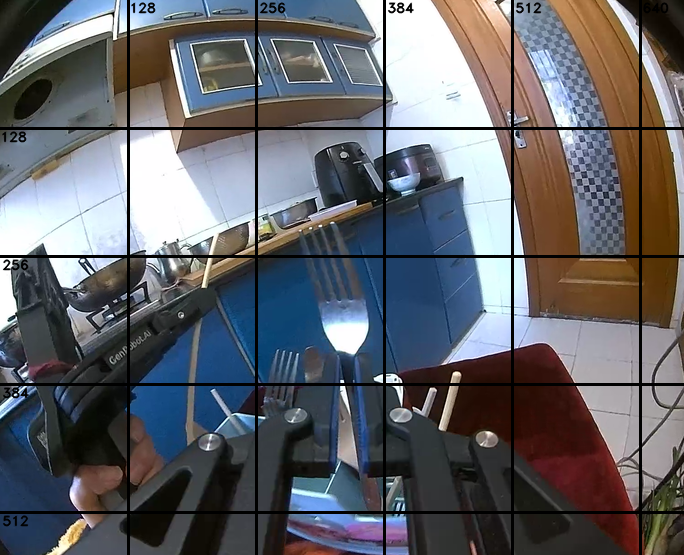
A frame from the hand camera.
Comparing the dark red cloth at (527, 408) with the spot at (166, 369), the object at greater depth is the spot at (166, 369).
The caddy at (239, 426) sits 0.235 m from the camera.
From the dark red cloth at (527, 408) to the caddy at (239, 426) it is 0.336 m.
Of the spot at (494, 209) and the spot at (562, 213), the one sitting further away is the spot at (494, 209).
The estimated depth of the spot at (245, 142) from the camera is 1.165 m.
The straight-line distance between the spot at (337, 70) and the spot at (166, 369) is 1.393 m.
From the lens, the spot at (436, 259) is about 1.189 m away.
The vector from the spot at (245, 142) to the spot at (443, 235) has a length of 1.021 m.
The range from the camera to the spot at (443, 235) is 1.222 m.
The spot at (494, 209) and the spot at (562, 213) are 0.362 m apart.
